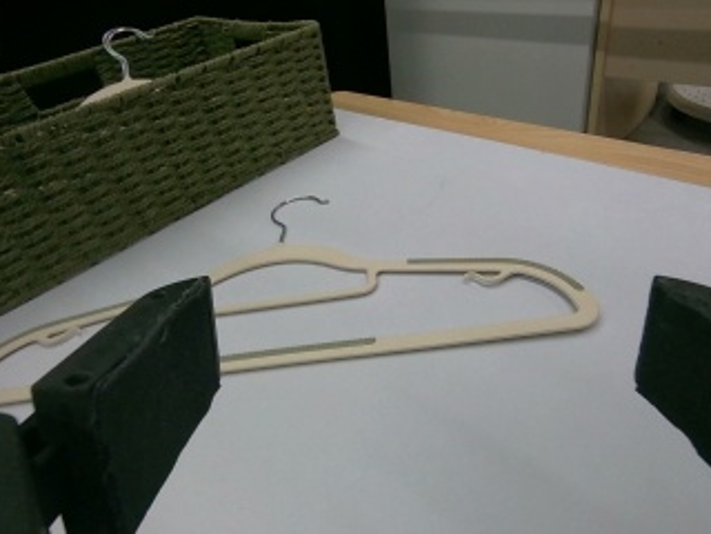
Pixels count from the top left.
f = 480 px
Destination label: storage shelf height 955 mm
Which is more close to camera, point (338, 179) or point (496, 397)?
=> point (496, 397)
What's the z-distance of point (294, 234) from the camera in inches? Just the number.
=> 16
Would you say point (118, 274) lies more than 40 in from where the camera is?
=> No
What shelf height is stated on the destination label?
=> 955 mm
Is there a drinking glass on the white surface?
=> No, there is no drinking glass on the white surface.
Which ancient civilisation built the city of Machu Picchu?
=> The Inca civilisation
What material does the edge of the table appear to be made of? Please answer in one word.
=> Wood
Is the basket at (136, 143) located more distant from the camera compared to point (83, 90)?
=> No
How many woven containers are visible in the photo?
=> There is one woven container.
